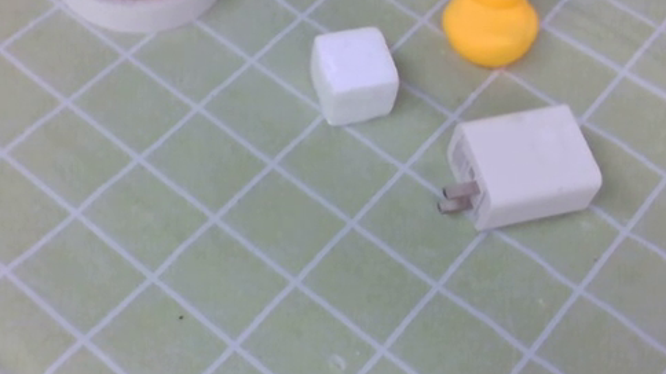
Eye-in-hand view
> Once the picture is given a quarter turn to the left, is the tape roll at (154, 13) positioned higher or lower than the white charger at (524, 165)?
Lower
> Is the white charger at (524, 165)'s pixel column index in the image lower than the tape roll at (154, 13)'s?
No
